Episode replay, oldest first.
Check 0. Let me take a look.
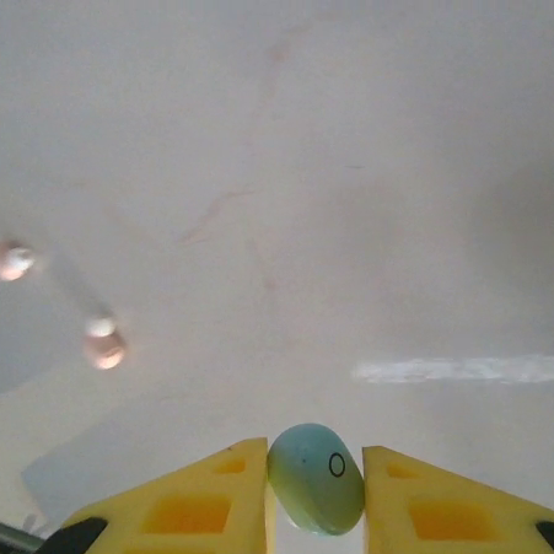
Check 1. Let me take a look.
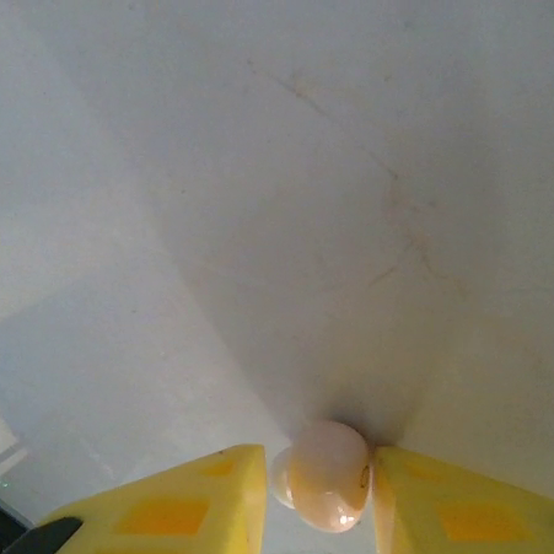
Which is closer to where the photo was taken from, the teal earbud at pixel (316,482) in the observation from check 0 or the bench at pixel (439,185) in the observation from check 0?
The teal earbud
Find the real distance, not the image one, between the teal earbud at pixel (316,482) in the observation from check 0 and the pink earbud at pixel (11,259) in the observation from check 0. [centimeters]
24.0 centimetres
